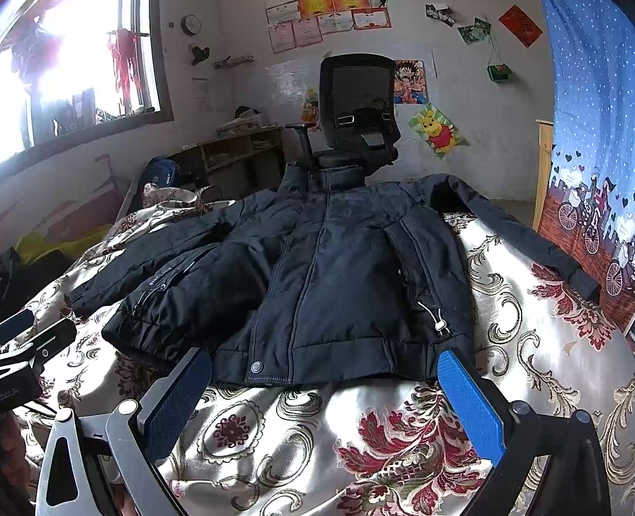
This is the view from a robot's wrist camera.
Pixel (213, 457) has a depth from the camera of 0.2 m.
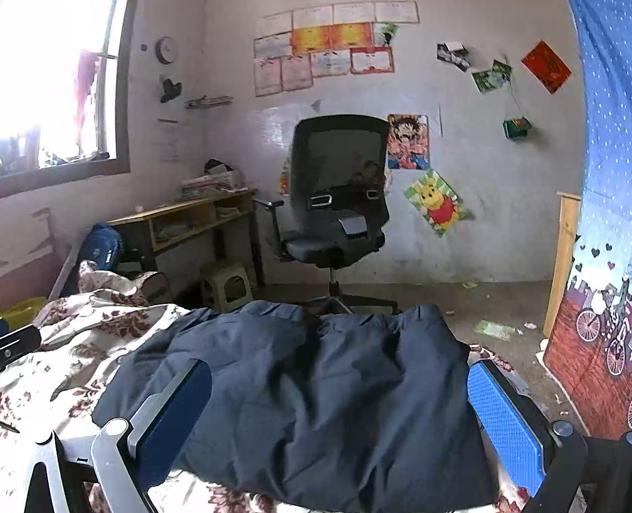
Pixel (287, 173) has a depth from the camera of 2.0 m.
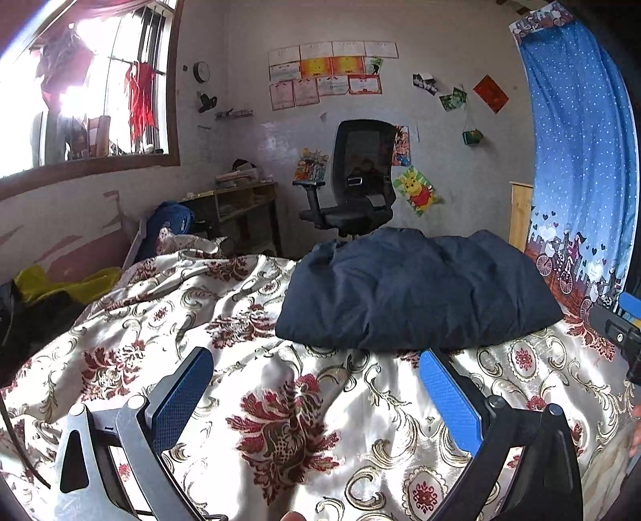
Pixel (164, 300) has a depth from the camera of 0.5 m.
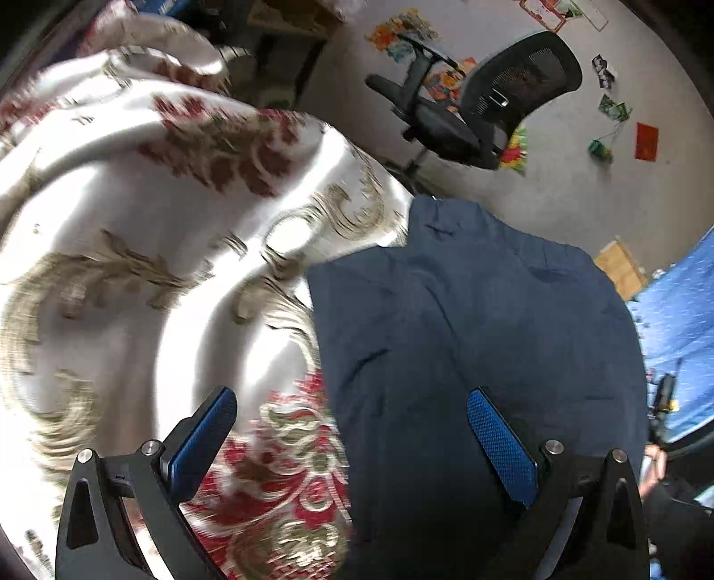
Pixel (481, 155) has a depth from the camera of 0.7 m.
